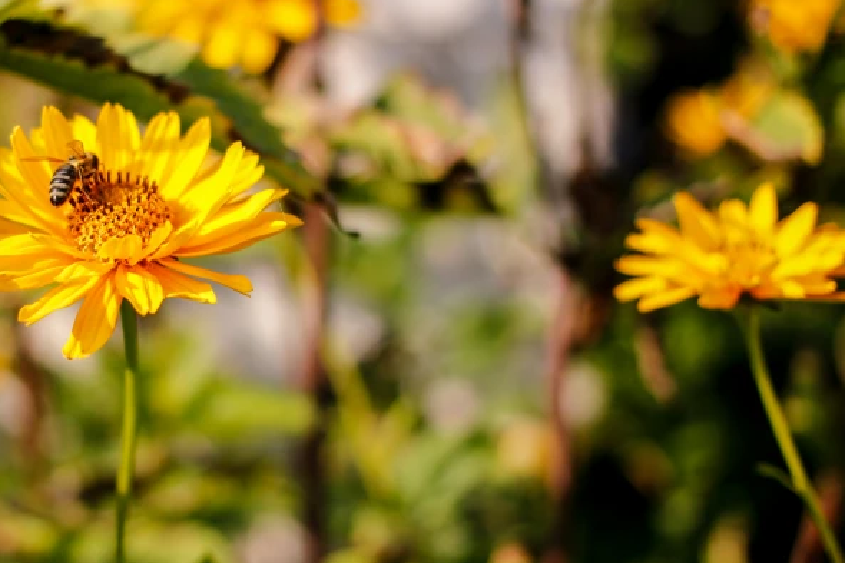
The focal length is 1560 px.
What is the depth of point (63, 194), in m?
0.303
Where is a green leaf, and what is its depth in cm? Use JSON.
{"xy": [138, 83], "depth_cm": 31.7}
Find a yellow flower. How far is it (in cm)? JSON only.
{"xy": [113, 218], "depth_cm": 31.0}
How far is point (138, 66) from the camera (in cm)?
32.2
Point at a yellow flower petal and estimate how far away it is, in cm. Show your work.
Pixel: (56, 300)
Edge pixels: (19, 318), (99, 278)
Size in the image = √((99 - 19)² + (318 - 278)²) = 89 px
Actual size ≈ 1.6 cm
Depth = focal length · actual size / size in the image = 1560 · 1.6 / 89 = 28.0 cm
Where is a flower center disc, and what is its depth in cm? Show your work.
Pixel: (115, 209)
Edge pixels: (69, 218), (162, 199)
Size in the image = √((162 - 69)² + (218 - 199)²) = 95 px
Actual size ≈ 1.9 cm
Depth = focal length · actual size / size in the image = 1560 · 1.9 / 95 = 31.2 cm
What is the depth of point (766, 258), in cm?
31.9
